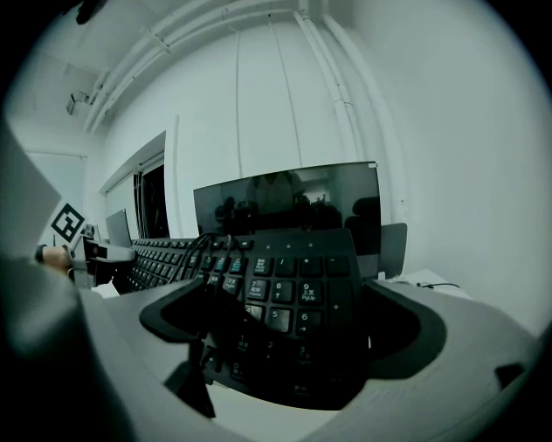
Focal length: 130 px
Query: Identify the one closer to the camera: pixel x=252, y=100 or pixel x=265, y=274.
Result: Pixel x=265, y=274.
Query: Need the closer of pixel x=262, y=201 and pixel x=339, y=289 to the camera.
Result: Pixel x=339, y=289.
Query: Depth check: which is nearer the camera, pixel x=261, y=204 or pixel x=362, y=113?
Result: Pixel x=261, y=204.
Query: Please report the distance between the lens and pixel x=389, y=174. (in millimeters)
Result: 472 millimeters.
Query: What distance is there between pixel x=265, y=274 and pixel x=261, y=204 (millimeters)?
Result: 312 millimeters.
